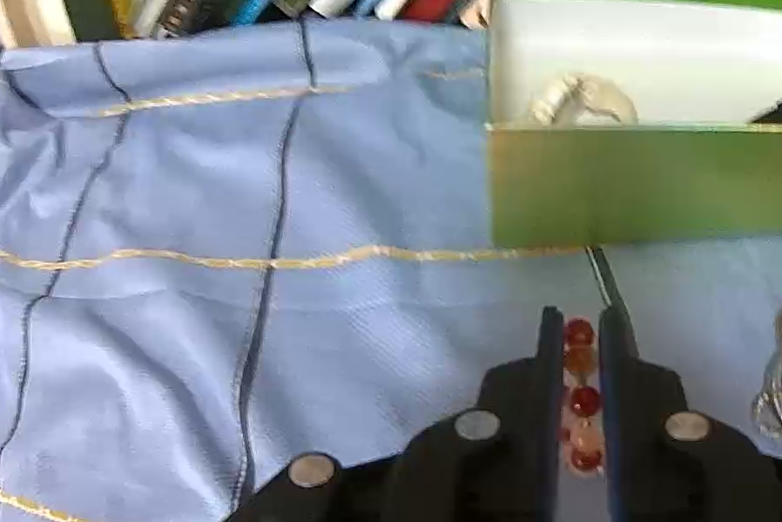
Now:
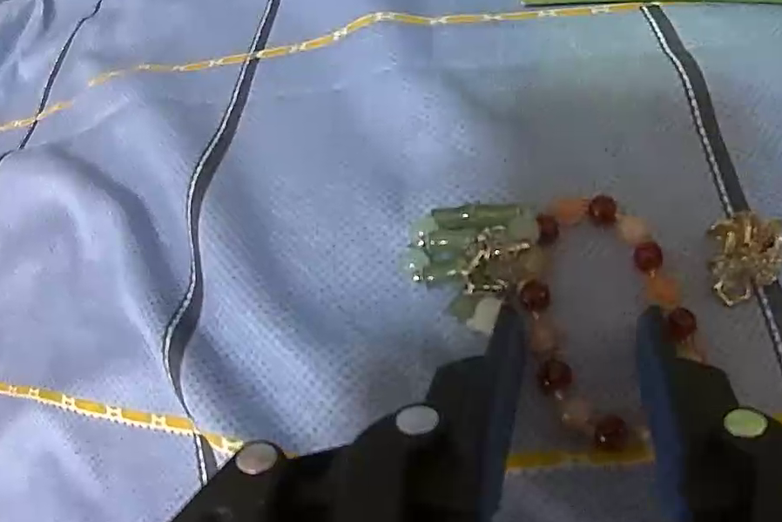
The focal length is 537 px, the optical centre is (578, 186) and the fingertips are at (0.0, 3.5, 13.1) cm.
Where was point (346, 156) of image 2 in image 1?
[359, 374]
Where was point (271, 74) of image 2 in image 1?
[286, 286]
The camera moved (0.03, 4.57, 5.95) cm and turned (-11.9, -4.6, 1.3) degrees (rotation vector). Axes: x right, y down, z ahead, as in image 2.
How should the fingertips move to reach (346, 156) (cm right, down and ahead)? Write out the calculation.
Same point in image 1: (359, 374)
Lens distortion: too large to triangulate
Estimated depth ≈ 15.7 cm
Right of the camera ≈ -7.3 cm
Down from the camera ≈ -0.9 cm
Offset = (right, down, depth) - fingertips = (-7.3, -0.9, 15.7) - (0.0, 3.5, 13.1) = (-7.3, -4.4, 2.6) cm
Is that point where the fingertips would close? no
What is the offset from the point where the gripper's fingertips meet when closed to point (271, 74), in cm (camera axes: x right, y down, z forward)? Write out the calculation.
Same point in image 1: (286, 286)
Lens distortion: too large to triangulate
Estimated depth ≈ 18.1 cm
Right of the camera ≈ -11.9 cm
Down from the camera ≈ -4.4 cm
Offset = (right, down, depth) - fingertips = (-11.9, -4.4, 18.1) - (0.0, 3.5, 13.1) = (-11.9, -7.9, 5.0) cm
Is that point where the fingertips would close? no
